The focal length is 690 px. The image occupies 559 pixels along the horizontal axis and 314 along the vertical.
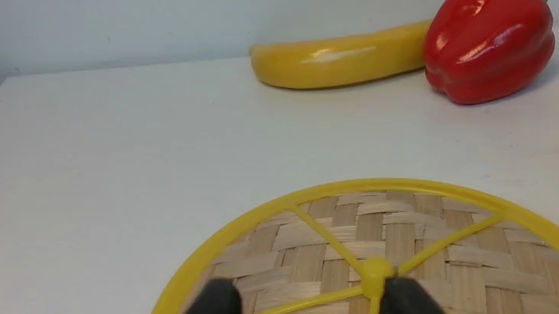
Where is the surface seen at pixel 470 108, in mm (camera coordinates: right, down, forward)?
(132, -34, 479)

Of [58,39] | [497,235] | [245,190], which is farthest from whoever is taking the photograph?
[58,39]

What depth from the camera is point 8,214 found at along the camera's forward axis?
1.441ft

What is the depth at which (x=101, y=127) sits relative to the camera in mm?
514

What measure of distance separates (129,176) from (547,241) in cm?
26.1

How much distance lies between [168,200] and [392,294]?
33.6 centimetres

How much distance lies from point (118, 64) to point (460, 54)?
0.30 m

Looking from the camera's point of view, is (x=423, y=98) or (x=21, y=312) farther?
(x=423, y=98)

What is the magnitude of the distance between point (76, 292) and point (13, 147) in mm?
174

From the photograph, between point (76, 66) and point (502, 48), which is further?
point (76, 66)

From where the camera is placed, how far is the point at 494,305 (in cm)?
29.8

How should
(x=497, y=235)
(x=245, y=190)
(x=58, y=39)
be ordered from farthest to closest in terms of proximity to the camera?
(x=58, y=39) → (x=245, y=190) → (x=497, y=235)

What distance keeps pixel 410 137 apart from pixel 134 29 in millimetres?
259

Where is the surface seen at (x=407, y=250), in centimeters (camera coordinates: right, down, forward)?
(6.0, 4.4, 32.7)

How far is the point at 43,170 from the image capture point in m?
0.48

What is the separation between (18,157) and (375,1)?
0.30 m

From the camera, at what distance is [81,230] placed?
1.370 ft

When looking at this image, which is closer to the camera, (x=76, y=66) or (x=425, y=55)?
(x=425, y=55)

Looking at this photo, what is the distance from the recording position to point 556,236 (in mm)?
346

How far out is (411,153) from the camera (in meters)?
0.44

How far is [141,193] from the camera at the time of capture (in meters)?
0.44

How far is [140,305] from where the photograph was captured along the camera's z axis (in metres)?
0.36

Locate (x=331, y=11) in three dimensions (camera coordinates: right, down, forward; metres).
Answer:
(0.043, -0.119, 0.567)
